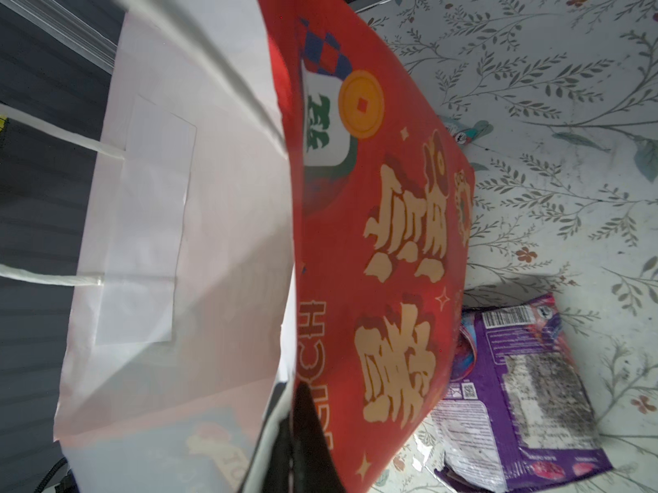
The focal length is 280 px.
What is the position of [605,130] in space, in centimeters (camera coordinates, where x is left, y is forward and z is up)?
(-24.9, 28.6, 9.9)

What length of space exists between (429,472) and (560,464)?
0.122m

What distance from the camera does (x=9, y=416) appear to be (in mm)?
480

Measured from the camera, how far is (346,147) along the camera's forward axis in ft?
0.318

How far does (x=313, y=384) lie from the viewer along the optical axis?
0.286ft

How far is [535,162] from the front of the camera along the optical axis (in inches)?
12.00

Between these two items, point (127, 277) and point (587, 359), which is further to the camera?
point (587, 359)

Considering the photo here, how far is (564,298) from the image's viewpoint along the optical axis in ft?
0.922

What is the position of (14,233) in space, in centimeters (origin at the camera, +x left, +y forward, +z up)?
(62.1, 47.0, 2.3)

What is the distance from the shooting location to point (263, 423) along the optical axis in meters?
0.079

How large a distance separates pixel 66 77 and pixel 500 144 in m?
0.819

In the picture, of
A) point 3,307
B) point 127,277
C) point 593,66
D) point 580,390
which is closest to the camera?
point 127,277

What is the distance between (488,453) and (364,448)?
0.190 meters

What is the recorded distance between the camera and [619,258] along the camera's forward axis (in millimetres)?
271

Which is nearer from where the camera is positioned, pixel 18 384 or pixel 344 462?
pixel 344 462

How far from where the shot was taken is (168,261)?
6.79 inches

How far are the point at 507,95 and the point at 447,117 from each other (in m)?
0.058
